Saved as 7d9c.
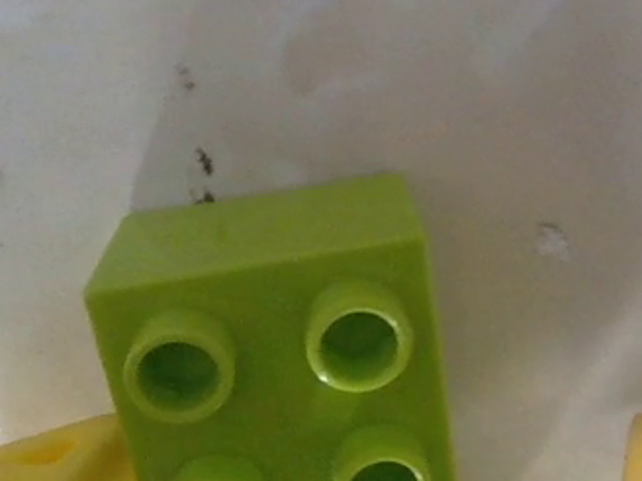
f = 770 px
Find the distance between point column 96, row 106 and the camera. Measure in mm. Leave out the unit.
84

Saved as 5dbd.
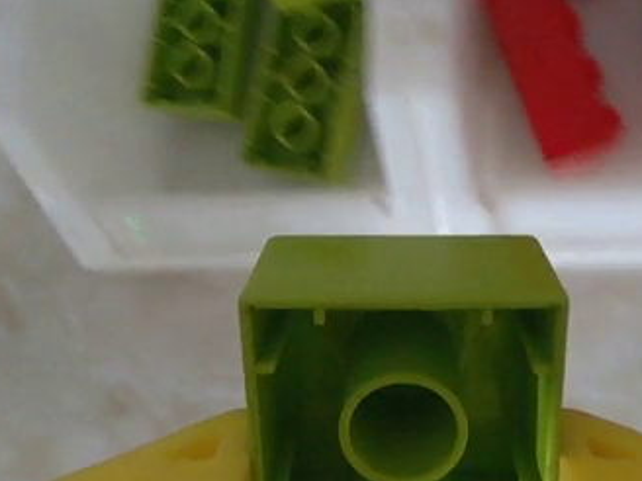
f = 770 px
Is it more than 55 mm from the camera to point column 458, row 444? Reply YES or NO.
YES

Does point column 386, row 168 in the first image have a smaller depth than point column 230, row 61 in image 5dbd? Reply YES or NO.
YES

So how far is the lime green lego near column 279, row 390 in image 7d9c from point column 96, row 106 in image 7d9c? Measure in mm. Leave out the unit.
36

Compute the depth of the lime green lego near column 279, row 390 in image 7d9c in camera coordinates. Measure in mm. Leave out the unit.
77

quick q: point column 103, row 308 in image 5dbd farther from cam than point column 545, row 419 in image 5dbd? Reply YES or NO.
YES

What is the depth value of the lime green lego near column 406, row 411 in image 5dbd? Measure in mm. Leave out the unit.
93

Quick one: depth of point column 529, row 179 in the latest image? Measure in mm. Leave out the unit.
243

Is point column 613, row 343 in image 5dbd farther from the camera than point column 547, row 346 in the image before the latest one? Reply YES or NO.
YES

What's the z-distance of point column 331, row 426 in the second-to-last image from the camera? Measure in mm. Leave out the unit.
79

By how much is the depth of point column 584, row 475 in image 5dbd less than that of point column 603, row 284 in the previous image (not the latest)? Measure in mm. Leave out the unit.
21

